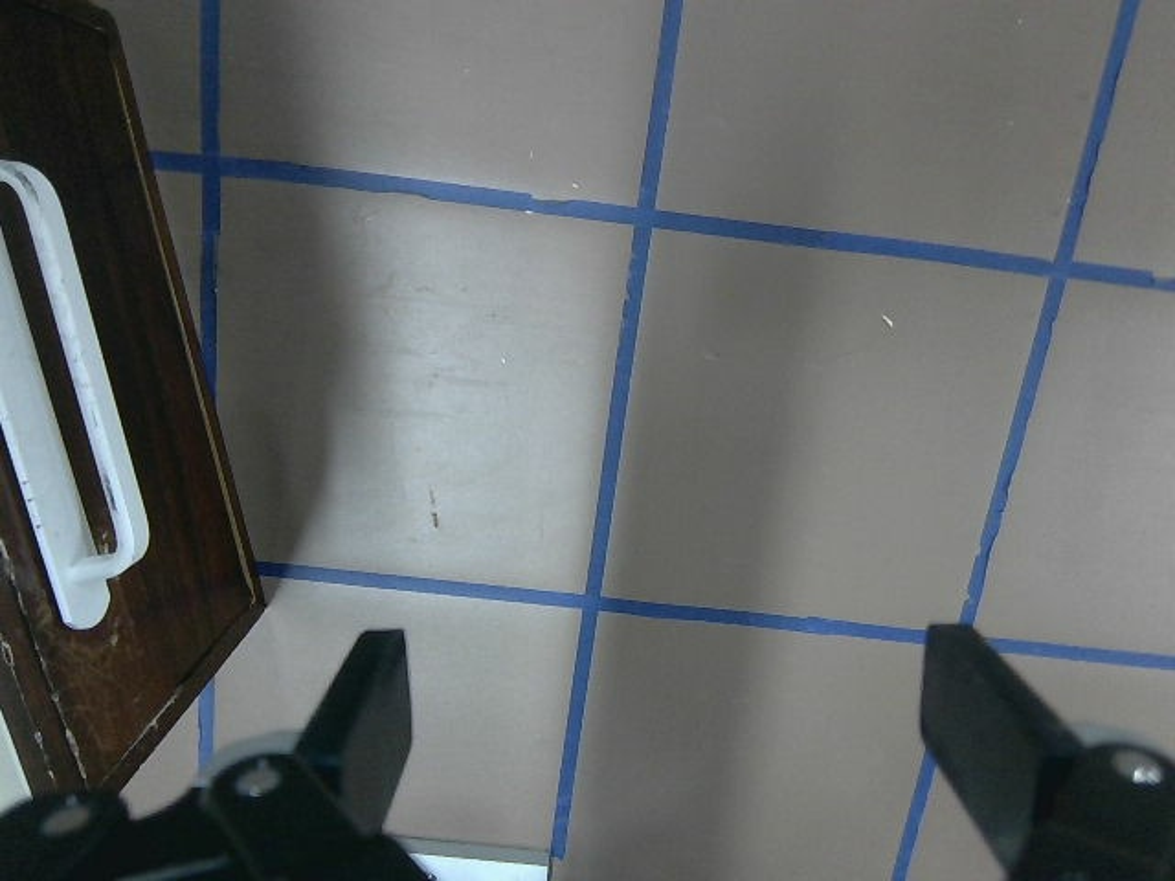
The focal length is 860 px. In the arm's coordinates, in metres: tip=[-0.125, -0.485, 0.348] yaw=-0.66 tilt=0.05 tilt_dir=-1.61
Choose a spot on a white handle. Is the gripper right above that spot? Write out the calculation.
White handle: pixel (79, 569)
Going straight down, the gripper lands at: (617, 356)
Offset right in the image ≈ -0.216 m
Offset up in the image ≈ -0.051 m
Image right, in the arm's axes = (cos(yaw), sin(yaw)) = (cos(-0.66), sin(-0.66)) = (0.790, -0.613)
Image up, in the arm's axes = (-sin(yaw), cos(yaw)) = (0.613, 0.790)
Move = offset right × image right + offset up × image up = -0.216 × (0.790, -0.613) + (-0.051) × (0.613, 0.790) = (-0.202, 0.092) m
New position = tip + move = (-0.125, -0.485) + (-0.202, 0.092) = (-0.327, -0.393) m
Distance to move = √((-0.202)² + 0.092²) = 0.222 m
Lined up (within 0.02 m)? 0.222 ≥ 0.02, so no
